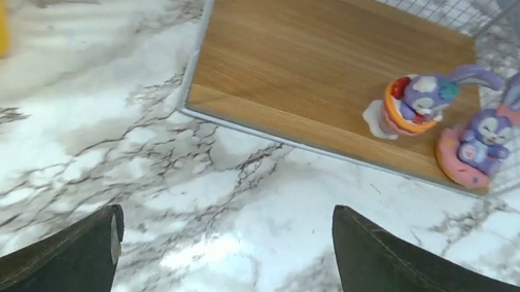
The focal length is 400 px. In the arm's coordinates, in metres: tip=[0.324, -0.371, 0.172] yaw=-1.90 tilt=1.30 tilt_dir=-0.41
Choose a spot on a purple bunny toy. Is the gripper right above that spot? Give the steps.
Purple bunny toy: at (489, 131)
Spot straight below the gripper: (170, 275)
Offset right in the image ~ 0.255 m
Offset up in the image ~ 0.123 m
Image right, in the arm's axes = (cos(yaw), sin(yaw)) = (cos(-1.90), sin(-1.90)) = (-0.323, -0.946)
Image up, in the arm's axes = (-sin(yaw), cos(yaw)) = (0.946, -0.323)
Move = offset right * image right + offset up * image up = 0.255 * (-0.323, -0.946) + 0.123 * (0.946, -0.323) = (0.034, -0.281) m
New position = tip + move = (0.324, -0.371) + (0.034, -0.281) = (0.358, -0.652) m
Distance to move = sqrt(0.034**2 + (-0.281)**2) = 0.283 m
Lined up (within 0.02 m)? 0.283 >= 0.02, so no
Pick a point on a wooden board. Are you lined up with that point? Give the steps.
Wooden board: at (299, 52)
Spot straight below the gripper: (170, 275)
Offset right in the image ~ 0.100 m
Offset up in the image ~ 0.201 m
Image right, in the arm's axes = (cos(yaw), sin(yaw)) = (cos(-1.90), sin(-1.90)) = (-0.323, -0.946)
Image up, in the arm's axes = (-sin(yaw), cos(yaw)) = (0.946, -0.323)
Move = offset right * image right + offset up * image up = 0.100 * (-0.323, -0.946) + 0.201 * (0.946, -0.323) = (0.158, -0.160) m
New position = tip + move = (0.324, -0.371) + (0.158, -0.160) = (0.482, -0.531) m
Distance to move = sqrt(0.158**2 + (-0.160)**2) = 0.225 m
Lined up (within 0.02 m)? 0.225 >= 0.02, so no
